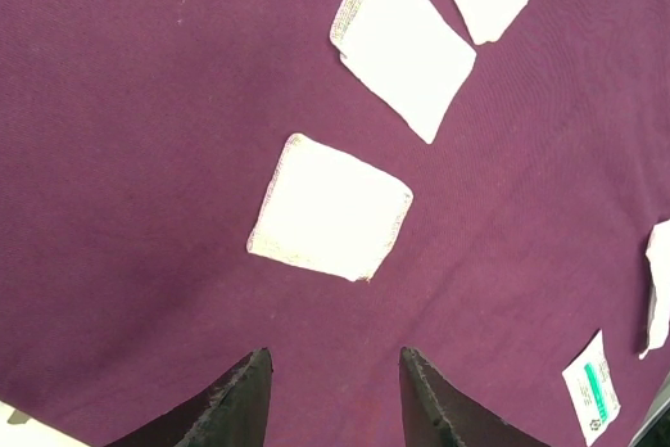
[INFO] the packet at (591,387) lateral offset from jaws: Right 18 cm.
